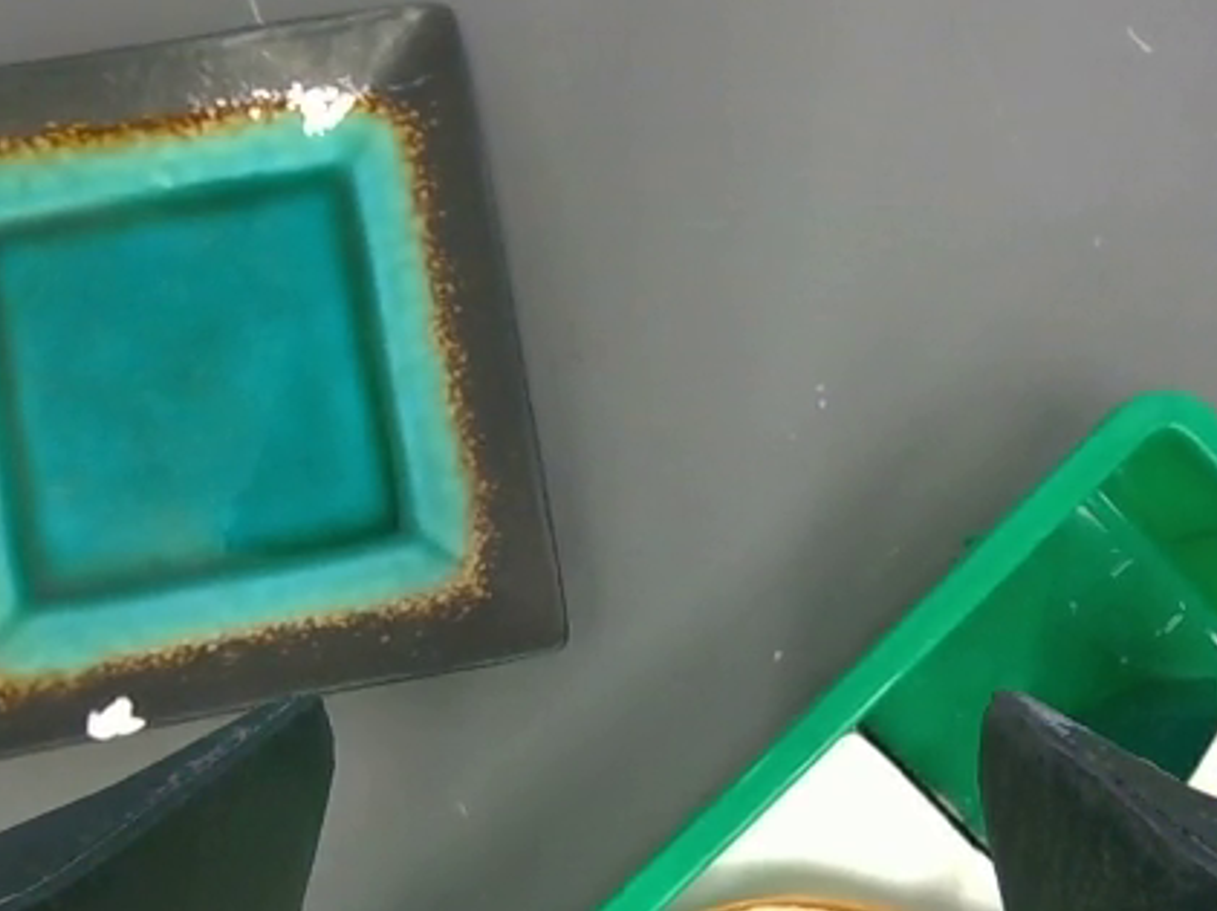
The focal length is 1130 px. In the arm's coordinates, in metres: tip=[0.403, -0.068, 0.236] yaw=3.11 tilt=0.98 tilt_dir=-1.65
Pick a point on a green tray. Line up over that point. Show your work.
Green tray: pixel (1160, 559)
Where the gripper would land: (608, 712)
Error right in the image: about 0.182 m
Error up in the image: about 0.049 m
Image right, in the arm's axes = (cos(yaw), sin(yaw)) = (cos(3.11), sin(3.11)) = (-1.000, 0.032)
Image up, in the arm's axes = (-sin(yaw), cos(yaw)) = (-0.032, -1.000)
Move = error right * image right + error up * image up = 0.182 * (-1.000, 0.032) + 0.049 * (-0.032, -1.000) = (-0.184, -0.043) m
Target = tip + move = (0.403, -0.068) + (-0.184, -0.043) = (0.219, -0.111) m
Distance to move = sqrt((-0.184)^2 + (-0.043)^2) = 0.189 m
Already lined up (within 0.02 m)? 0.189 >= 0.02, so no
